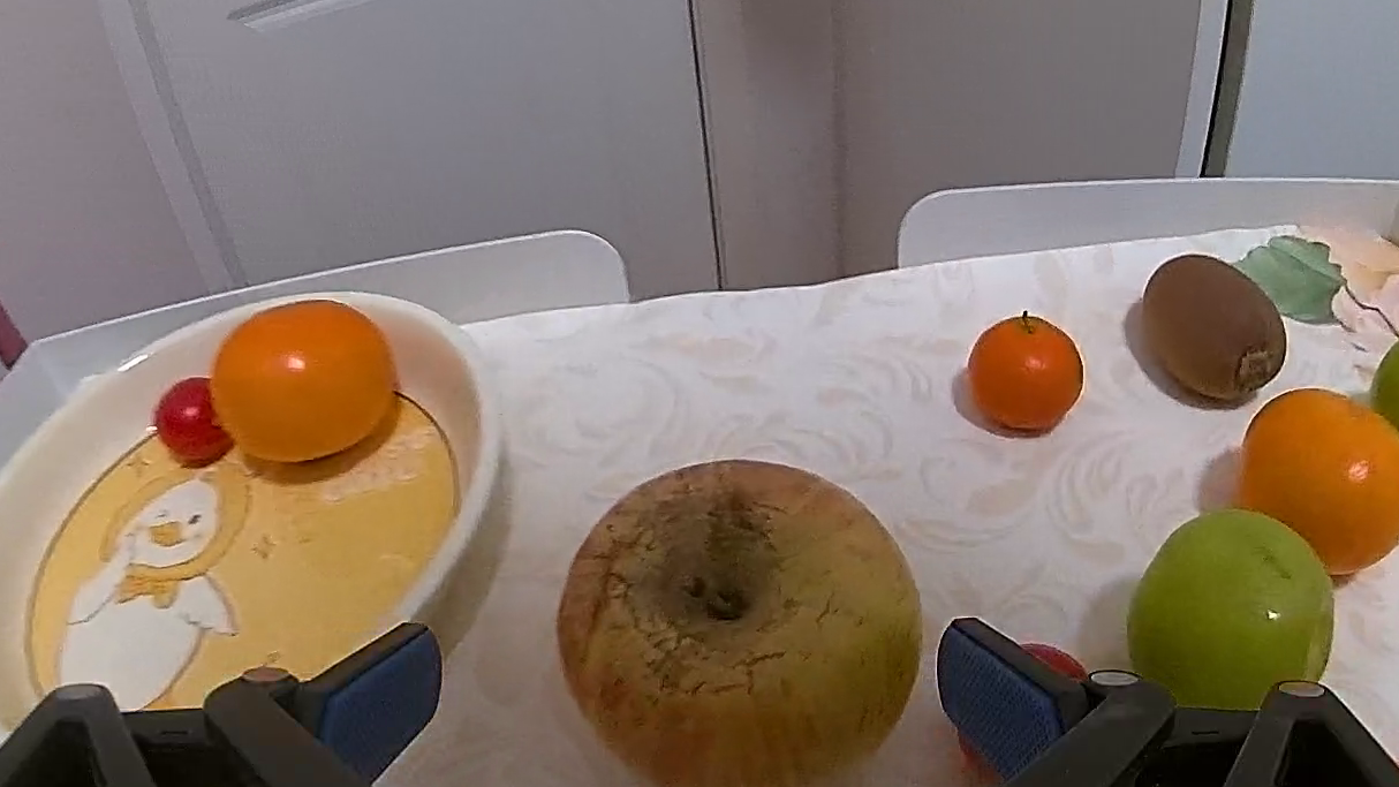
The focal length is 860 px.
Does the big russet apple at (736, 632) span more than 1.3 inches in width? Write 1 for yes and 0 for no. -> 1
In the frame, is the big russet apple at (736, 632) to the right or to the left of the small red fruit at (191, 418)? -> right
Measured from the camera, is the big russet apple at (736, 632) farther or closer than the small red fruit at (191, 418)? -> closer
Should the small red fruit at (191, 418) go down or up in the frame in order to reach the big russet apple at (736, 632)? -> down
